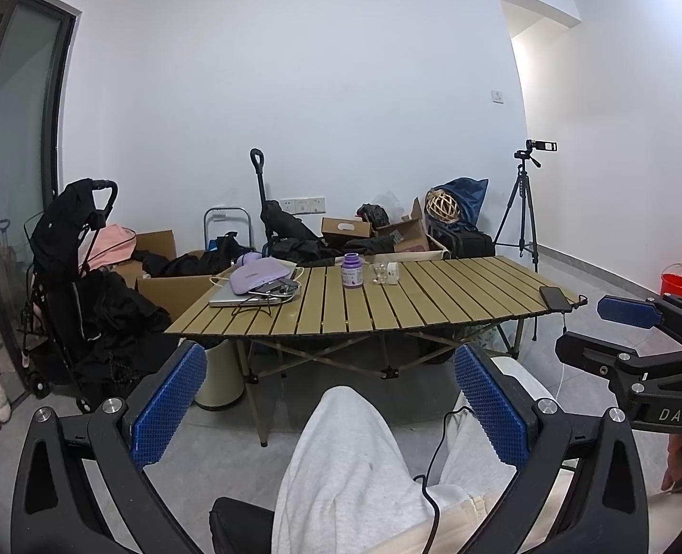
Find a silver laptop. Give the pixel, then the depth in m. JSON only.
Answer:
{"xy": [236, 299], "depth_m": 0.803}

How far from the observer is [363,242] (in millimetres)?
1185

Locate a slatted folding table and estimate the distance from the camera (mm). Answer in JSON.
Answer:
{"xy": [427, 303], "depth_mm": 746}

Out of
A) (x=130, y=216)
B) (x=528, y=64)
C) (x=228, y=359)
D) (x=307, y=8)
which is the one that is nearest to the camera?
(x=228, y=359)

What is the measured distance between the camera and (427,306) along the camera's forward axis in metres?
0.725

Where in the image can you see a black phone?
(554,298)

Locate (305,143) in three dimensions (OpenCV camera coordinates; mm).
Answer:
(-184, -702, 1435)

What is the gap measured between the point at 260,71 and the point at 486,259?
148.8 centimetres

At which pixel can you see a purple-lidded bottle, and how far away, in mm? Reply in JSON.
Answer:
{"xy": [351, 270], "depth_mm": 886}

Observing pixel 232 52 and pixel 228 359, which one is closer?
pixel 228 359

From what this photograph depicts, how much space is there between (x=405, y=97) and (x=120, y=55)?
6.390 ft

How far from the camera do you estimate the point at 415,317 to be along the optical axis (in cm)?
67.2

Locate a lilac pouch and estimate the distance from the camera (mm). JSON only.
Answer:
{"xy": [257, 275], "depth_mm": 865}

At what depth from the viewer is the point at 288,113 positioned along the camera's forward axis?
4.514 ft

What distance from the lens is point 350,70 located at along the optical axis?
1.295 metres

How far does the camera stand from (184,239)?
5.289ft

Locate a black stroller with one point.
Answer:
[78,260]

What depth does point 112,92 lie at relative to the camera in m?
1.228

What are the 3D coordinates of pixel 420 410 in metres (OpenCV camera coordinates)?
(0.288, 0.483, 0.957)

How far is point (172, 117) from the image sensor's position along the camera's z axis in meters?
1.349

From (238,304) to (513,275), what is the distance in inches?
34.96

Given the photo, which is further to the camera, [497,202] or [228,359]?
[497,202]

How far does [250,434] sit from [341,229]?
35.98 inches
